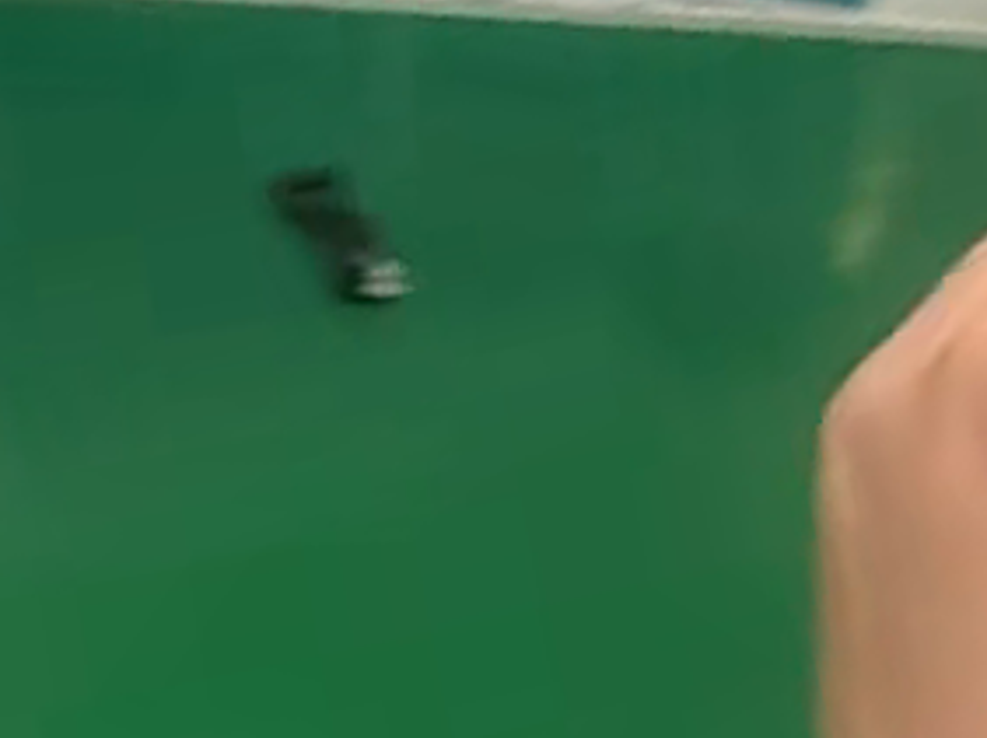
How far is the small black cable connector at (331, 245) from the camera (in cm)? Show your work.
Edges: (293, 169), (386, 307)
Real size ≈ 5.1 cm
Apparent size = √((386 - 293)² + (307 - 169)²) = 166 px
Focal length ≈ 2170 px
Distance = focal length × real size / apparent size = 2170 × 5.1 / 166 = 66.7 cm
